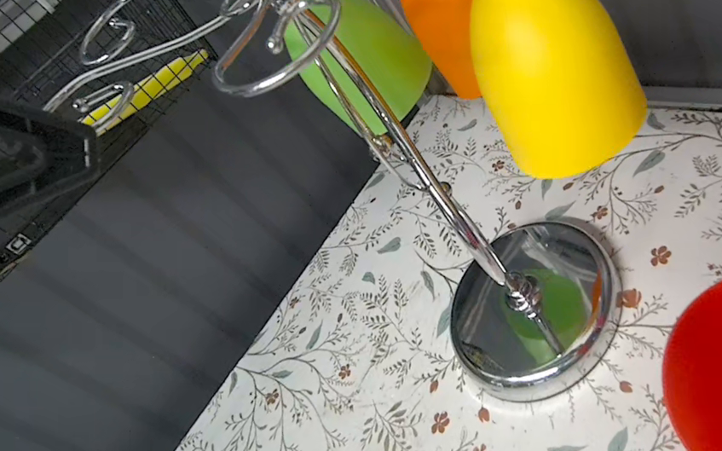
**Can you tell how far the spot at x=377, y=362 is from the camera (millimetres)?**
551

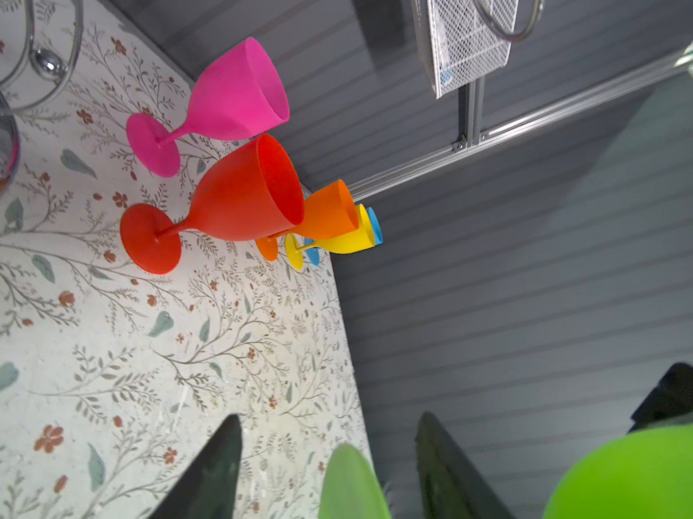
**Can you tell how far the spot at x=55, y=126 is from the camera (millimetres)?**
268

